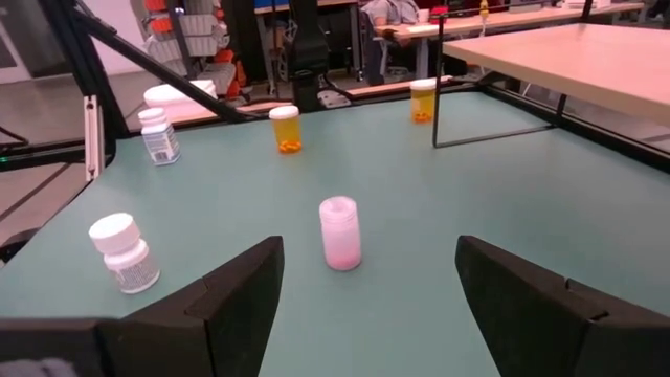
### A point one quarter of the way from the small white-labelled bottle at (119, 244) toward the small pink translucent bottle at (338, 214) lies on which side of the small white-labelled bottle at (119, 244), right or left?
right

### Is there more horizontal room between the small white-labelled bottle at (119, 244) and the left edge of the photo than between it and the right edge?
no

